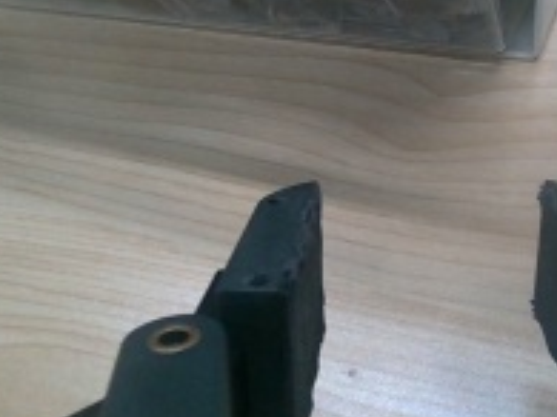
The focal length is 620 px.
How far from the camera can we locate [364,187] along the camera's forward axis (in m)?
0.172

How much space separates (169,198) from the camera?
19.1 cm

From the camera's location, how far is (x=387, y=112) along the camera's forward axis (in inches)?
7.45

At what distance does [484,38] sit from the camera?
18.2 cm

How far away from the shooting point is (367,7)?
188 millimetres

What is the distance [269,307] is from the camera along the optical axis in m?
0.073

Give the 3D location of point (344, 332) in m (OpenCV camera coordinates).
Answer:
(0.016, 0.029, 0.144)

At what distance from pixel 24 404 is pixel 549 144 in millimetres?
148

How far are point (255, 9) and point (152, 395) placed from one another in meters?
0.179

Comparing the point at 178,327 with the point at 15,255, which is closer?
the point at 178,327

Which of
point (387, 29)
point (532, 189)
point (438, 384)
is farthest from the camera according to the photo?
point (387, 29)

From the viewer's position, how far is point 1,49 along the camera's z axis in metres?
0.283

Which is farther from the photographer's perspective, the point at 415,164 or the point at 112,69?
the point at 112,69

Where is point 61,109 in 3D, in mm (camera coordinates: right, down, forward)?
(-77, -36, 239)

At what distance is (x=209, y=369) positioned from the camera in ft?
0.217

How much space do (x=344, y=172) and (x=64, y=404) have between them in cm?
9.1

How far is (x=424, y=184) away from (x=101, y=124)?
0.389 ft

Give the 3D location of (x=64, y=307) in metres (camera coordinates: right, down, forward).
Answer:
(-0.055, 0.026, 0.174)

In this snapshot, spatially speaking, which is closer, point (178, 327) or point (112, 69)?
point (178, 327)

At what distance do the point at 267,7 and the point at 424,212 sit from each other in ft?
0.320

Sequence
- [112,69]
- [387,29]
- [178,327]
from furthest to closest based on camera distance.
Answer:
[112,69] → [387,29] → [178,327]

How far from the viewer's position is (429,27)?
0.187 m

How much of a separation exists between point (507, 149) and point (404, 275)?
4.9cm
